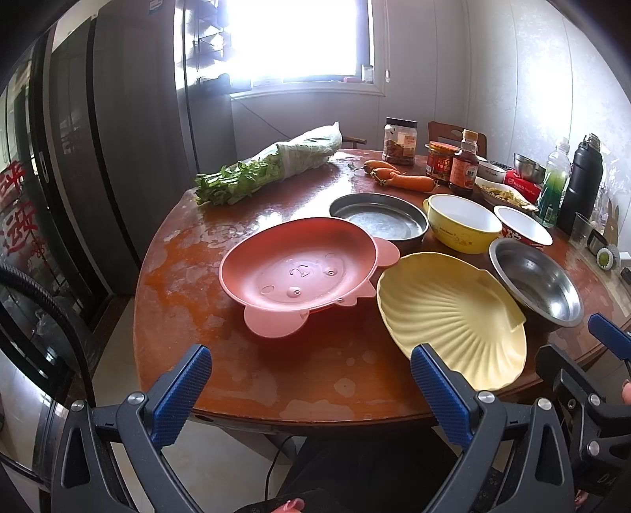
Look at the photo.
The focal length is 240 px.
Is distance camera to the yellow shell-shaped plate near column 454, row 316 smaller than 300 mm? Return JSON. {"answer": true}
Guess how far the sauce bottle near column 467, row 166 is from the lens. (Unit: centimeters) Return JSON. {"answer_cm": 40.5}
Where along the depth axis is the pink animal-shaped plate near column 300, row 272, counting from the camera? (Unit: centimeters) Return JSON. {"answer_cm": 24.3}
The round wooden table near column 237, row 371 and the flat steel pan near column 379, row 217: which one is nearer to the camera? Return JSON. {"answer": "round wooden table"}
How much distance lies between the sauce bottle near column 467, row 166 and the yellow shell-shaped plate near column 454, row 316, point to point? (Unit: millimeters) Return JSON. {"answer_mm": 400}
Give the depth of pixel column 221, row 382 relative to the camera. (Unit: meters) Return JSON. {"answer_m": 0.158}
